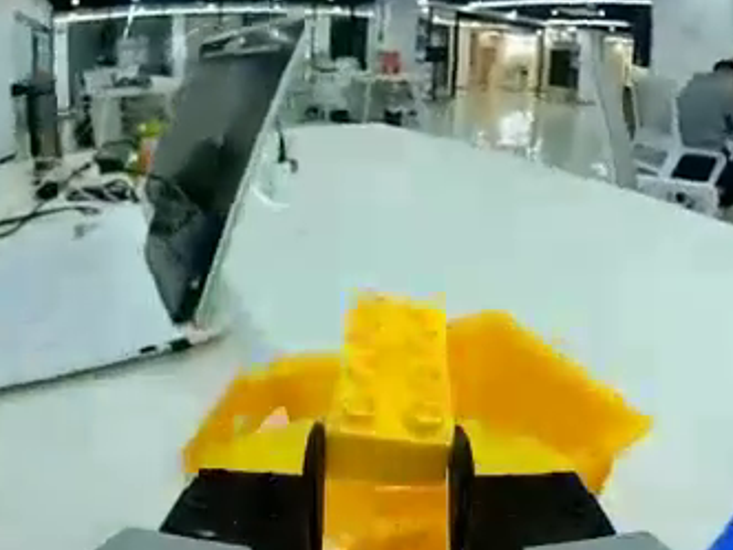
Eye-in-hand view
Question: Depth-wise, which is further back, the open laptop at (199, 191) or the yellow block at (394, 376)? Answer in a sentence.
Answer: Of the open laptop at (199, 191) and the yellow block at (394, 376), the more distant from the viewpoint is the open laptop.

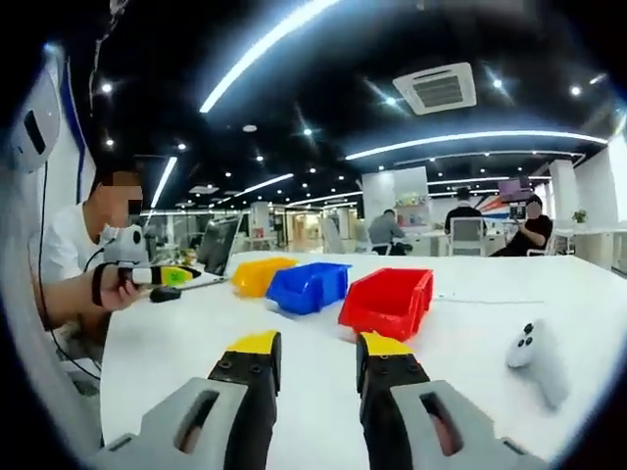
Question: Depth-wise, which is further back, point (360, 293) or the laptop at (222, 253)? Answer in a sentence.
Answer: Of point (360, 293) and the laptop at (222, 253), the more distant from the viewpoint is the laptop at (222, 253).

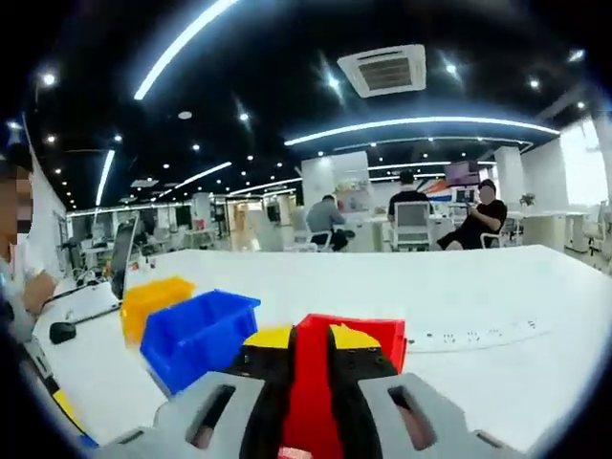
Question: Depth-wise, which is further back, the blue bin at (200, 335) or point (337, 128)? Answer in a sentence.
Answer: Of the blue bin at (200, 335) and point (337, 128), the more distant from the viewpoint is point (337, 128).

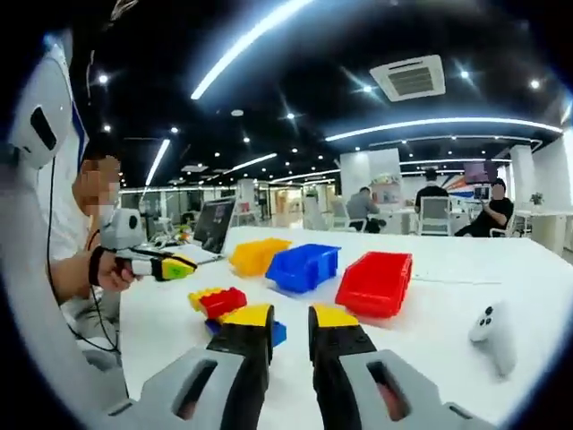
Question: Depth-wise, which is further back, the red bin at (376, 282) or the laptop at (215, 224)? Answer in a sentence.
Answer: Of the red bin at (376, 282) and the laptop at (215, 224), the more distant from the viewpoint is the laptop.

